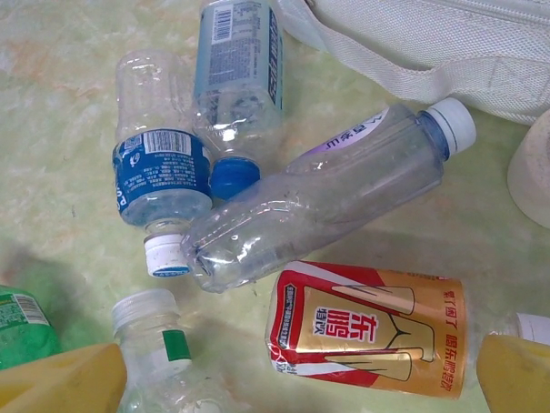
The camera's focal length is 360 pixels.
Q1. Which of the green bottle at (x=29, y=338) or the tape roll would come nearer the other if slid rightward in the camera's view?
A1. the green bottle

Q2. To open up the sideways distance to the tape roll, should the arm shift right or left as seen by the wrist camera?
A2. left

Q3. If this photo were rotated 180 degrees, which would then sit nearer the bottom edge, the tape roll or the green bottle at (x=29, y=338)?
A3. the tape roll

Q4. The green bottle at (x=29, y=338) would vanish from the frame earliest under a pan in which direction, left or right?
A4. right

